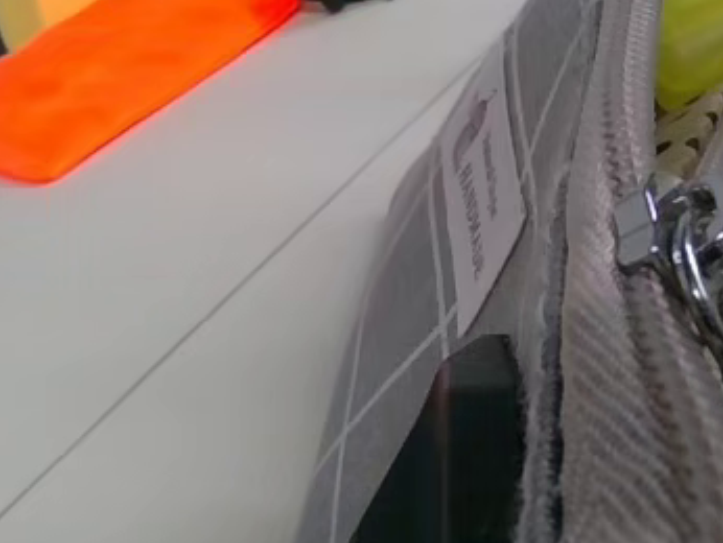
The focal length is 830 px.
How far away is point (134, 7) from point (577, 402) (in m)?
0.476

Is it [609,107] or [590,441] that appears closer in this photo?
[590,441]

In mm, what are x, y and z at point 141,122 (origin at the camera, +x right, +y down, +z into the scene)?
(-107, -74, 421)

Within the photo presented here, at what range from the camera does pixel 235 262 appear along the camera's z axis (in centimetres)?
28.0

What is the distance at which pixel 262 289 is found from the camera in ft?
0.857

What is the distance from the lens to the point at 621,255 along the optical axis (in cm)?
6.8

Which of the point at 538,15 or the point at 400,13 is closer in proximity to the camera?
the point at 538,15

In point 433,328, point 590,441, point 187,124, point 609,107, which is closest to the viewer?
point 590,441

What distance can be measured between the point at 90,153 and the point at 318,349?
22.5 cm

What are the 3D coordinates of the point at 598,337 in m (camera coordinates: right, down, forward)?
(0.019, 0.005, 0.065)

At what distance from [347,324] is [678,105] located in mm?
125

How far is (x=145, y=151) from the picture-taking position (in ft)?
1.275

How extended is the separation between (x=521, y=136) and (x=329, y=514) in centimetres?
8.3

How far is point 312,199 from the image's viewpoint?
0.298 meters

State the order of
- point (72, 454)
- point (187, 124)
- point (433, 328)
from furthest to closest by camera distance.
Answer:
point (187, 124) > point (72, 454) > point (433, 328)

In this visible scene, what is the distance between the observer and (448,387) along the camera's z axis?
75 mm

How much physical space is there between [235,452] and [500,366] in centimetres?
13.6

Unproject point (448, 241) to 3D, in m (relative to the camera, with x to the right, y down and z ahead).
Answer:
(0.015, -0.005, 0.142)

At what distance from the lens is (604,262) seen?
69 mm

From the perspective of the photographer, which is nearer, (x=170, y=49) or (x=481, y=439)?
(x=481, y=439)

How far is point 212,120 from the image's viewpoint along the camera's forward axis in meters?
0.395

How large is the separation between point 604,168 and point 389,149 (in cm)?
23.7

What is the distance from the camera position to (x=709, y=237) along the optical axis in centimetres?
6.5
